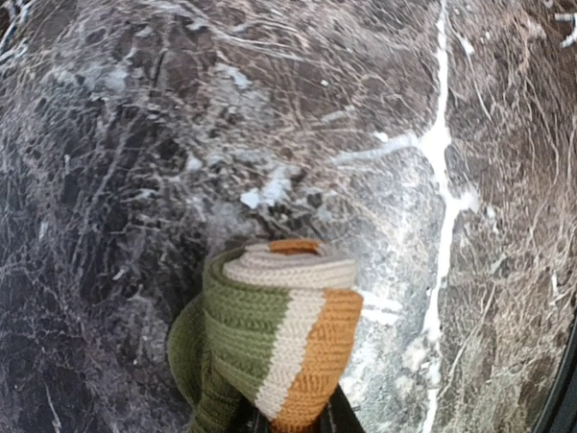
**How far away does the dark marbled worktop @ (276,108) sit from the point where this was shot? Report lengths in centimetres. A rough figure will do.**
Roughly 12 cm.

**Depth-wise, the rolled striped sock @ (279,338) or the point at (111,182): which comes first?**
I'd say the rolled striped sock @ (279,338).

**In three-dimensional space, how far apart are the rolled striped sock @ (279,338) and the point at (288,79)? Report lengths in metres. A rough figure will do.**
The distance is about 0.09 m.

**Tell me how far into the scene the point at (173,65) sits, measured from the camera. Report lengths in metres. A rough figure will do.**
Maybe 0.12 m.

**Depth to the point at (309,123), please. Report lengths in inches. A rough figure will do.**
It's 5 in away.

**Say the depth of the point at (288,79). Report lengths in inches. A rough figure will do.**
I'd say 5 in.

